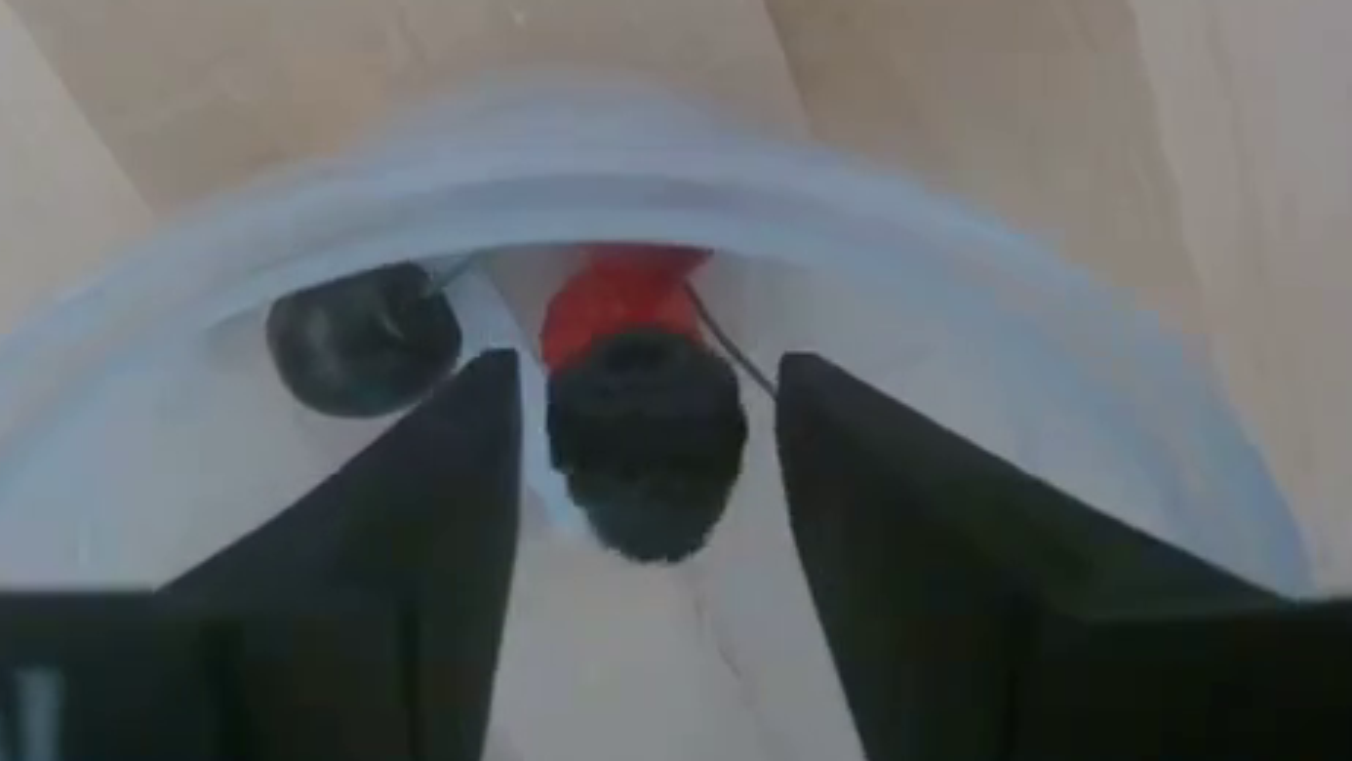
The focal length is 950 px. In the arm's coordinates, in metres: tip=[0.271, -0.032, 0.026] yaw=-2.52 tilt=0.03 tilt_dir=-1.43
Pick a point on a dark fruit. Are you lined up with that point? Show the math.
Dark fruit: at (642, 443)
Spot straight below the gripper: (663, 410)
Offset right in the picture ≈ -0.003 m
Offset up in the picture ≈ -0.002 m
Picture right, in the arm's axes = (cos(yaw), sin(yaw)) = (cos(-2.52), sin(-2.52)) = (-0.813, -0.582)
Picture up, in the arm's axes = (-sin(yaw), cos(yaw)) = (0.582, -0.813)
Move = offset right × picture right + offset up × picture up = -0.003 × (-0.813, -0.582) + (-0.002) × (0.582, -0.813) = (0.001, 0.003) m
Target = tip + move = (0.271, -0.032) + (0.001, 0.003) = (0.272, -0.029) m
Distance to move = √(0.001² + 0.003²) = 0.003 m
Lined up (within 0.02 m)? 0.003 < 0.02, so yes
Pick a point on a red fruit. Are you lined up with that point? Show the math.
Red fruit: at (627, 300)
Spot straight below the gripper: (663, 410)
Offset right in the picture ≈ -0.003 m
Offset up in the picture ≈ 0.005 m
Picture right, in the arm's axes = (cos(yaw), sin(yaw)) = (cos(-2.52), sin(-2.52)) = (-0.813, -0.582)
Picture up, in the arm's axes = (-sin(yaw), cos(yaw)) = (0.582, -0.813)
Move = offset right × picture right + offset up × picture up = -0.003 × (-0.813, -0.582) + 0.005 × (0.582, -0.813) = (0.005, -0.002) m
Target = tip + move = (0.271, -0.032) + (0.005, -0.002) = (0.276, -0.034) m
Distance to move = √(0.005² + (-0.002)²) = 0.005 m
Lined up (within 0.02 m)? 0.005 < 0.02, so yes
